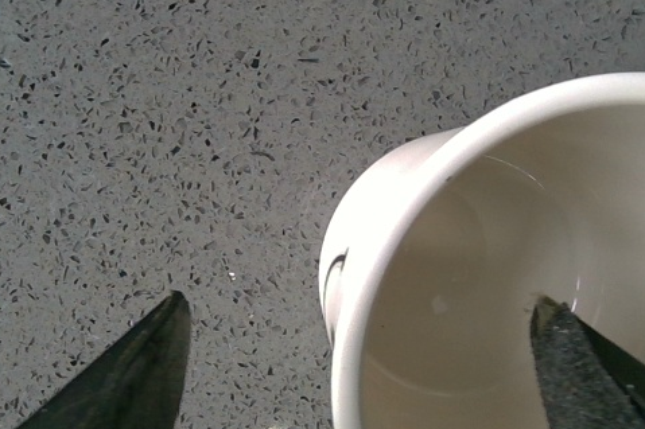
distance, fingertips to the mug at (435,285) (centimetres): 6.9
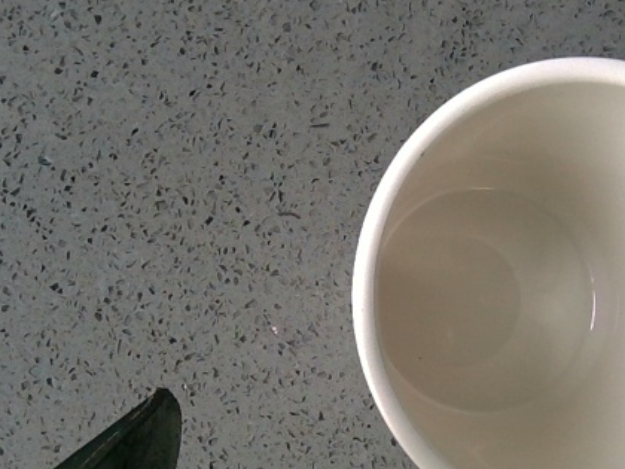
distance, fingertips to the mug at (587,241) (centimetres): 11.7
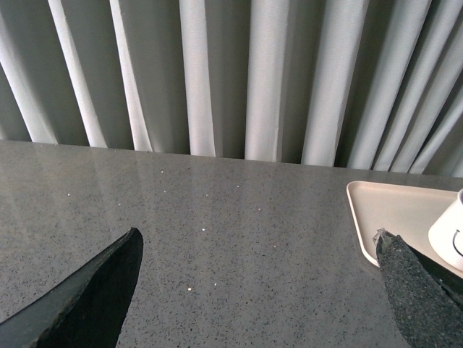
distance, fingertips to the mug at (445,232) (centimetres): 42.6
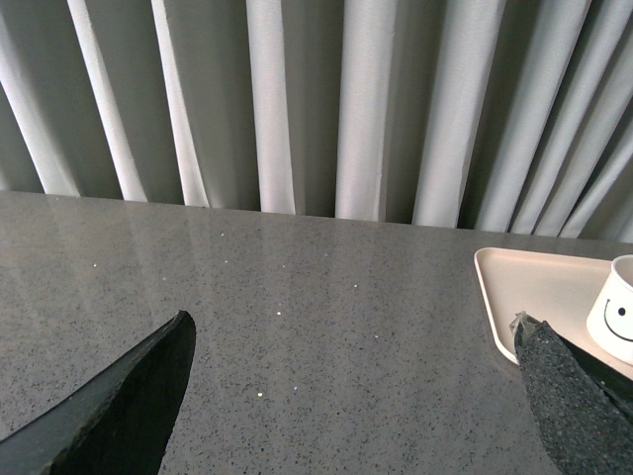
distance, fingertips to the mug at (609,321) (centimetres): 43.0
